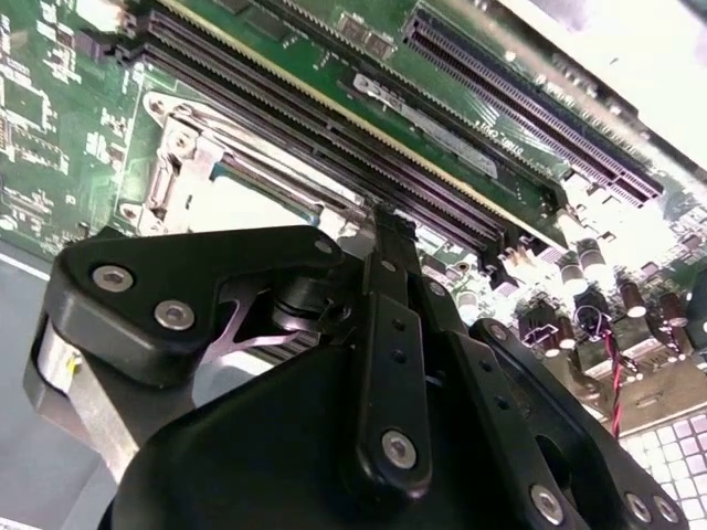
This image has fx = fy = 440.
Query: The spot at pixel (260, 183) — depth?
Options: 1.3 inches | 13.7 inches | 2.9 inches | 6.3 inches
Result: 6.3 inches
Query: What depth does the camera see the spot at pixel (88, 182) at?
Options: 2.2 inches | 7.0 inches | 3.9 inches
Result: 7.0 inches
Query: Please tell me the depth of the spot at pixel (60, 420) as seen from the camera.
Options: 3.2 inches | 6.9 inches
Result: 3.2 inches
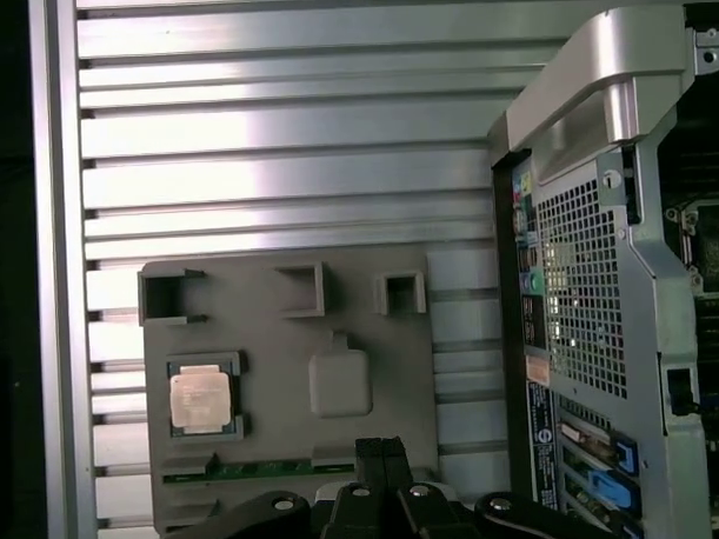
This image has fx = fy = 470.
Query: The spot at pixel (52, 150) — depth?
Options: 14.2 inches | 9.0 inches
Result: 14.2 inches
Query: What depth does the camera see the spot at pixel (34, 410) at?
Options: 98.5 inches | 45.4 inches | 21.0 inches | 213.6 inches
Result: 45.4 inches
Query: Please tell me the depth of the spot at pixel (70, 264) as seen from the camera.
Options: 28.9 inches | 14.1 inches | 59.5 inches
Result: 14.1 inches
